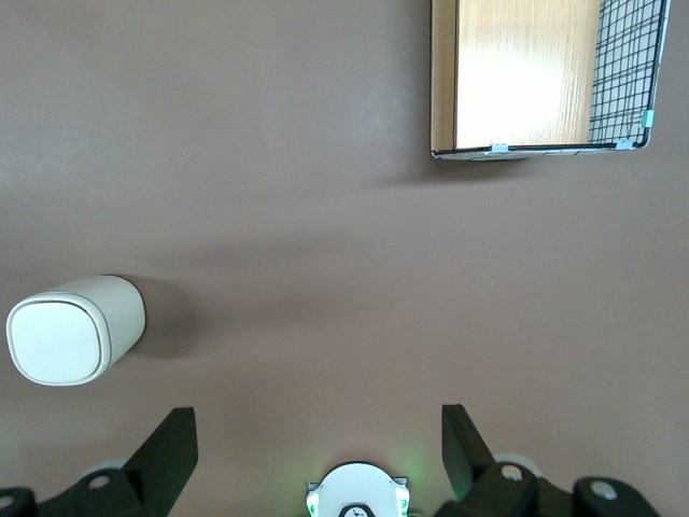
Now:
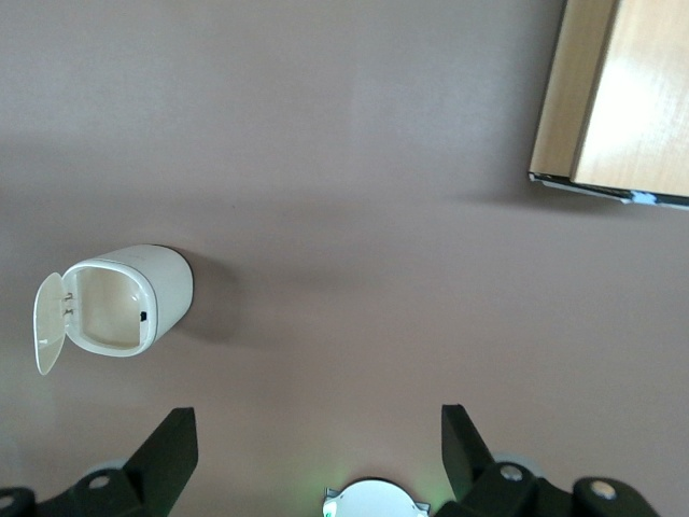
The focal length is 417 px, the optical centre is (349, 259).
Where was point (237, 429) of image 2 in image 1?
[210, 441]
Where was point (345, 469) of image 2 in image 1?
[322, 459]
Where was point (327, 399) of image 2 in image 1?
[292, 394]
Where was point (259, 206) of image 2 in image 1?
[195, 221]
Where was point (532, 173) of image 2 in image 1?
[433, 151]
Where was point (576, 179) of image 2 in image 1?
[457, 145]
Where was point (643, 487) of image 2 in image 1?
[589, 418]
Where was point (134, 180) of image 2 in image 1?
[70, 217]
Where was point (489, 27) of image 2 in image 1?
[371, 30]
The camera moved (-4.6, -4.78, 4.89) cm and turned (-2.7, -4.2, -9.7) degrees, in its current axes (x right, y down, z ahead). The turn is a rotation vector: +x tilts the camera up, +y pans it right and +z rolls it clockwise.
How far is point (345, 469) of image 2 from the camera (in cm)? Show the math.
Same point in image 1: (322, 459)
Lens distortion: small
Corrected for the turn = (322, 459) rotated by (2.7, 4.2, 9.7) degrees = (322, 430)
Shift in y = 430 - 469 = -39 px
Pixels from centre = 430 - 259 = 171 px
Depth = (focal length × move down - pixels from centre × move ahead) / shift = (417 × (-4.78) - 171 × 4.89) / (-39) = (-1993.26 - 836.19) / (-39) = -2829.45 / (-39) = 72.5 cm
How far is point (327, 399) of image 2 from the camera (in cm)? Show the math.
Same point in image 1: (292, 394)
Lens distortion: small
Corrected for the turn = (292, 394) rotated by (2.7, 4.2, 9.7) degrees = (304, 363)
Shift in y = 363 - 399 = -36 px
Pixels from centre = 363 - 259 = 104 px
Depth = (focal length × move down - pixels from centre × move ahead) / shift = (417 × (-4.78) - 104 × 4.89) / (-36) = (-1993.26 - 508.56) / (-36) = -2501.82 / (-36) = 69.5 cm
